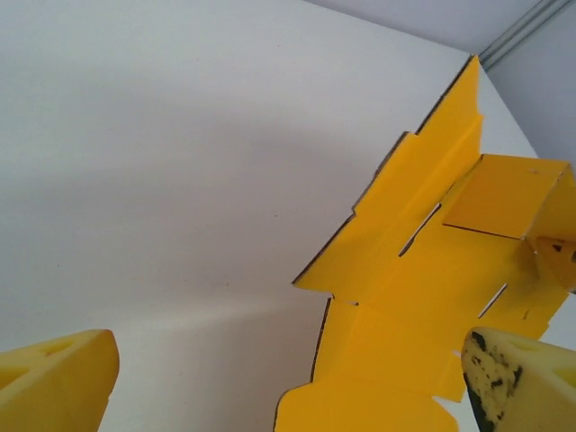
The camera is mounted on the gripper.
Q1. Need depth of the point at (x=270, y=364) from the camera.
A1. Roughly 9.5 inches.

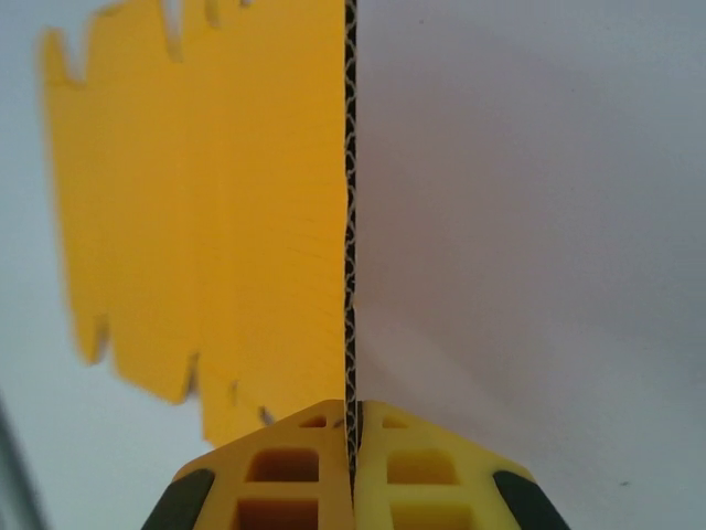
Q2. Need depth of the point at (x=683, y=345) from the camera.
A2. Roughly 6.3 inches.

